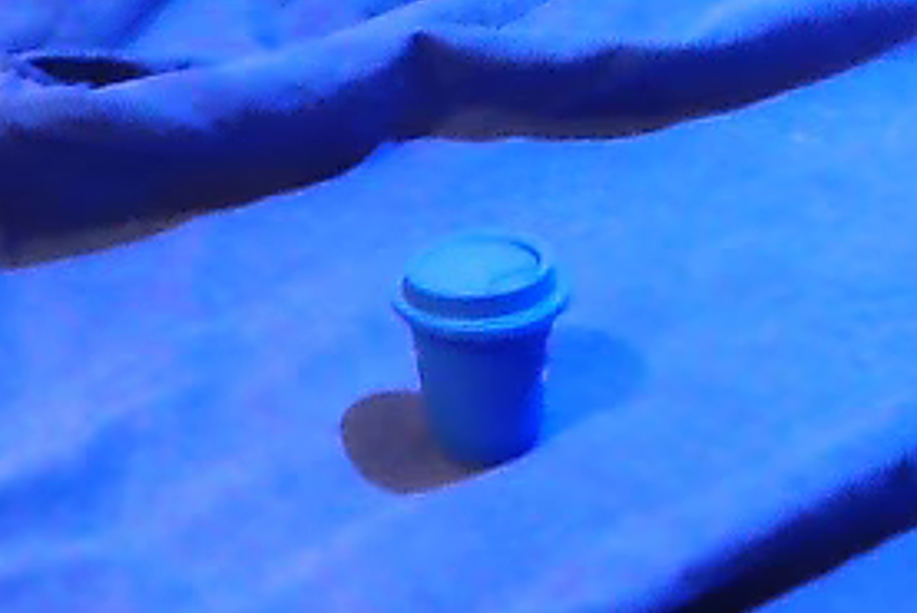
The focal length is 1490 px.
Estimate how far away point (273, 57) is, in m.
0.393
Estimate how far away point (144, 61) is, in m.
0.406
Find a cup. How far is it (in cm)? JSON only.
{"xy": [481, 299], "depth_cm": 29.4}
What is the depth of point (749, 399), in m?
0.329
